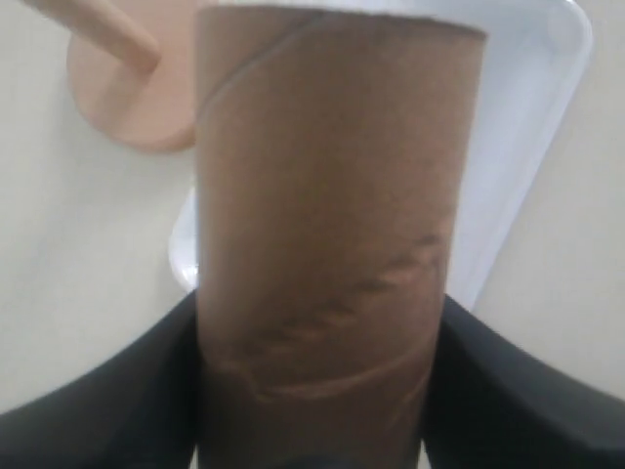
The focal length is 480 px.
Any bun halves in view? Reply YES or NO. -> NO.
please estimate depth for the tray located at [532, 108]
Tell me briefly. -> 28.9 centimetres from the camera.
Point [547, 205] closer than point [72, 339]? Reply YES or NO. -> YES.
